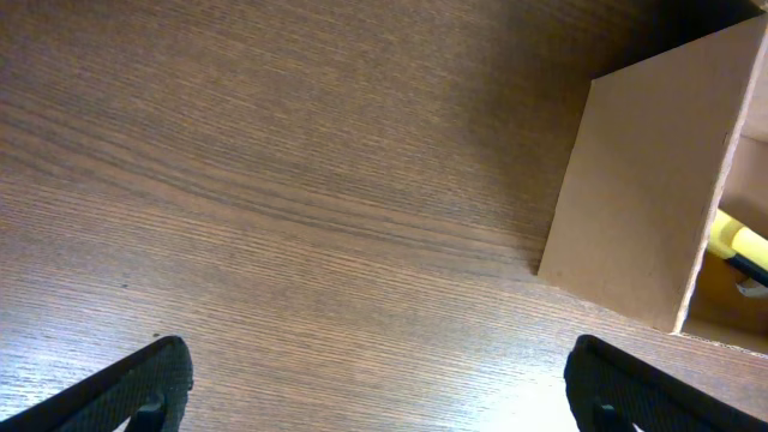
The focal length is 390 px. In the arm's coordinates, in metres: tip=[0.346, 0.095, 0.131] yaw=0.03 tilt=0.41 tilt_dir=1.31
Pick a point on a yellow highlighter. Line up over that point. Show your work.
Yellow highlighter: at (737, 244)
Where the gripper would land: (353, 258)
Gap right in the image ≈ 0.244 m
Gap up in the image ≈ 0.009 m
Image right, in the arm's axes = (cos(yaw), sin(yaw)) = (cos(0.03), sin(0.03)) = (1.000, 0.030)
Image up, in the arm's axes = (-sin(yaw), cos(yaw)) = (-0.030, 1.000)
Move = gap right * image right + gap up * image up = 0.244 * (1.000, 0.030) + 0.009 * (-0.030, 1.000) = (0.244, 0.016) m
Goal = tip + move = (0.346, 0.095) + (0.244, 0.016) = (0.590, 0.111) m
Length of the move = sqrt(0.244^2 + 0.016^2) = 0.245 m
Lined up already (within 0.02 m)? 0.245 >= 0.02, so no
